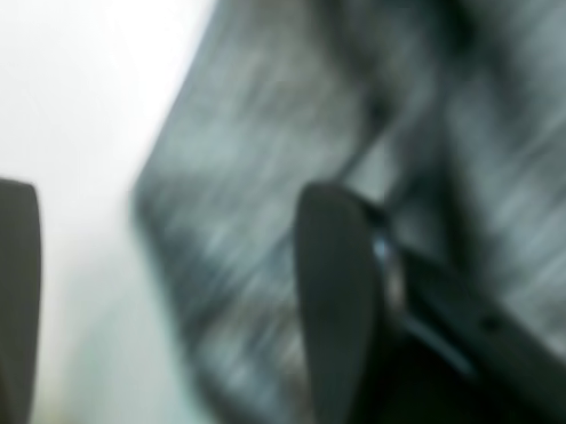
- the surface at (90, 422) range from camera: 15.6 cm
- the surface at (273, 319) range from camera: 15.9 cm
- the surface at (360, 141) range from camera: 18.0 cm
